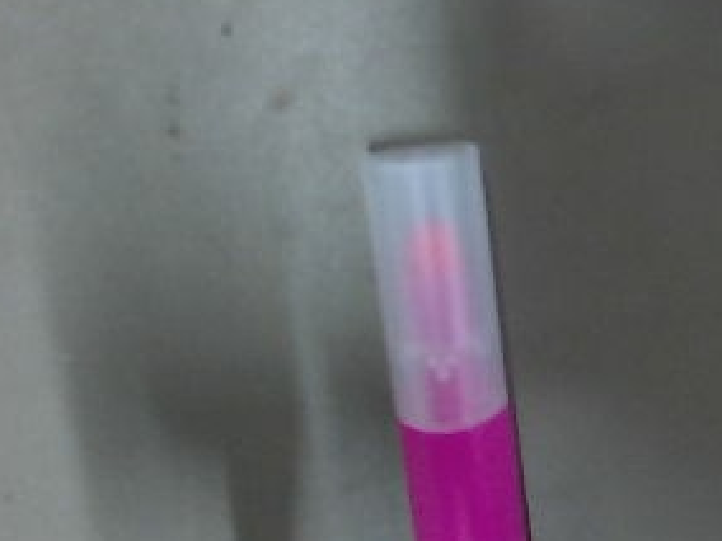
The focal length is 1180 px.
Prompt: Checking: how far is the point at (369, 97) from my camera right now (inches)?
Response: approx. 6.1 inches

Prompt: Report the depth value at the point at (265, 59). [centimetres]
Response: approx. 15.6 centimetres

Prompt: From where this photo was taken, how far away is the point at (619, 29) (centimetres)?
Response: approx. 15.0 centimetres

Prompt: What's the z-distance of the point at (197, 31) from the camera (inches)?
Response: approx. 6.2 inches

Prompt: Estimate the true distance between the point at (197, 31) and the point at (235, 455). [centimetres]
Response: approx. 6.0 centimetres

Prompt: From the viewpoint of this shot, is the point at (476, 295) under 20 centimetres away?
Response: yes

